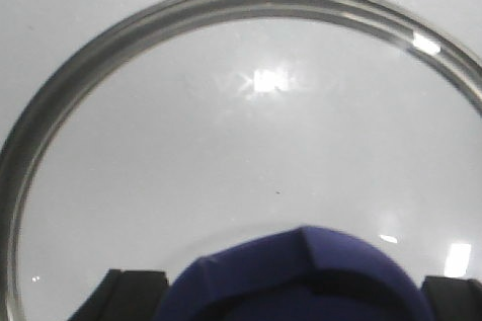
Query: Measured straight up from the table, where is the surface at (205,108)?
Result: 0.0 inches
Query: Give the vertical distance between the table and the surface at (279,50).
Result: 0.0 inches
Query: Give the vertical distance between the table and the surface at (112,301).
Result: 6.1 inches
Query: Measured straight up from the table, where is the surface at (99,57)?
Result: 2.9 inches
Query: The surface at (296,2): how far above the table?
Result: 2.8 inches
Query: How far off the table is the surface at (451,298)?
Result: 5.9 inches
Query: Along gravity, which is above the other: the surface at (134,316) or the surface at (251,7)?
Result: the surface at (134,316)
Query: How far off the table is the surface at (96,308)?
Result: 6.1 inches
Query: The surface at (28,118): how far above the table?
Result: 3.0 inches
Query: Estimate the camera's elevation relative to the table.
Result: 9.8 inches
